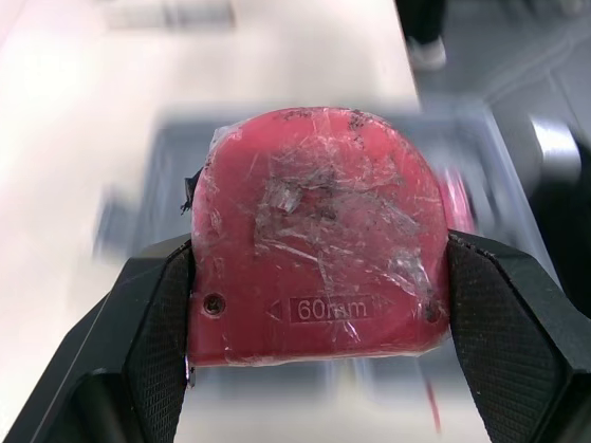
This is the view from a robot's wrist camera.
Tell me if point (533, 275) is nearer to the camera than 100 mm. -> yes
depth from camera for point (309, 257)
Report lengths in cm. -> 9.0 cm
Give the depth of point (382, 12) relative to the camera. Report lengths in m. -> 0.420 m
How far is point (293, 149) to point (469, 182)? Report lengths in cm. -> 23.0 cm
